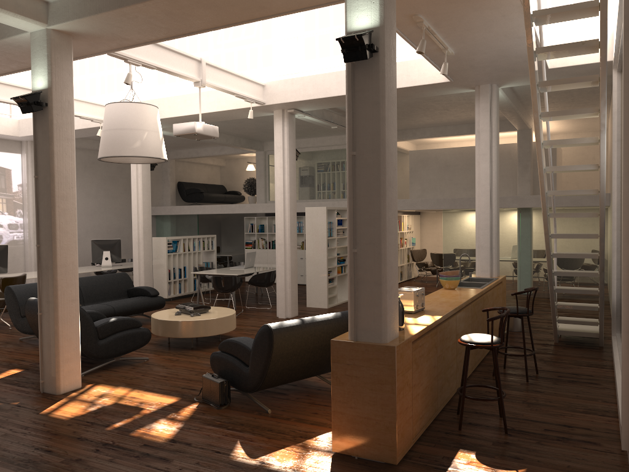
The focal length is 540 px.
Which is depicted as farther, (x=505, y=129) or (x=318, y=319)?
(x=505, y=129)

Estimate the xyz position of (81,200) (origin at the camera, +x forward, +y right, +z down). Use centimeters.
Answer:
(1953, -836, -127)

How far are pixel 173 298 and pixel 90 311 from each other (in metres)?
7.20

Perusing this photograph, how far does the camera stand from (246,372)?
6.83 meters

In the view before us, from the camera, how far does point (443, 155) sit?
18192 millimetres

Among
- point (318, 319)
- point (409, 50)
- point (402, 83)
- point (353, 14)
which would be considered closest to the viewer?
point (353, 14)

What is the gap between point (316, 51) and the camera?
42.7 feet

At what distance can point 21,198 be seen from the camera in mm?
17509

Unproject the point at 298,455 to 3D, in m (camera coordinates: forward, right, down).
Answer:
(5.48, -0.16, 2.21)

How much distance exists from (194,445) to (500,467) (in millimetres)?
3095

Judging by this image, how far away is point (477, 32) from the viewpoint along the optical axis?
7.75m

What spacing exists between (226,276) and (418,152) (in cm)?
860

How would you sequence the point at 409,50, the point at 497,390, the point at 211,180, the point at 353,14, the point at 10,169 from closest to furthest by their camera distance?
the point at 353,14 → the point at 497,390 → the point at 409,50 → the point at 10,169 → the point at 211,180

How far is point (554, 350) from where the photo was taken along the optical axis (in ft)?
31.8

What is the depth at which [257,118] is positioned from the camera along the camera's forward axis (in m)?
15.8

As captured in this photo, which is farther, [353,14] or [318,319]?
[318,319]

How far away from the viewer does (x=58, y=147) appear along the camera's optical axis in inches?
294

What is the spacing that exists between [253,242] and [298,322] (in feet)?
46.5

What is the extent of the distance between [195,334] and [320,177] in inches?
432

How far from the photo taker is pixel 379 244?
17.2 feet

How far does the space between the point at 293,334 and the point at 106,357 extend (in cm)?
372

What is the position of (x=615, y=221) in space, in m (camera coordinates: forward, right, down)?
(9.26, 5.11, -0.25)

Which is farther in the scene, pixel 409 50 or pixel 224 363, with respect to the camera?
pixel 409 50
